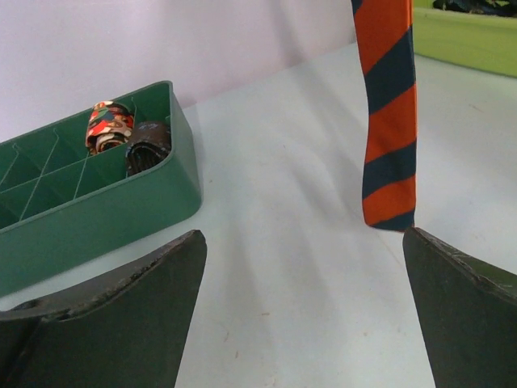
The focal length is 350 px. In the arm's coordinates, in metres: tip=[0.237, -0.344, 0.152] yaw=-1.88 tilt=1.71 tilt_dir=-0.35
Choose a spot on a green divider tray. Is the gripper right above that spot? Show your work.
Green divider tray: at (68, 221)
Spot straight below the gripper: (348, 367)
Error right in the image ≈ -0.259 m
Error up in the image ≈ 0.140 m
Image right, in the arm's axes = (cos(yaw), sin(yaw)) = (cos(-1.88), sin(-1.88)) = (-0.304, -0.953)
Image up, in the arm's axes = (-sin(yaw), cos(yaw)) = (0.953, -0.304)
Move = error right * image right + error up * image up = -0.259 * (-0.304, -0.953) + 0.140 * (0.953, -0.304) = (0.212, 0.204) m
Goal = tip + move = (0.237, -0.344) + (0.212, 0.204) = (0.449, -0.140) m
Distance to move = sqrt(0.212^2 + 0.204^2) = 0.294 m
Lined up (within 0.02 m)? 0.294 >= 0.02, so no
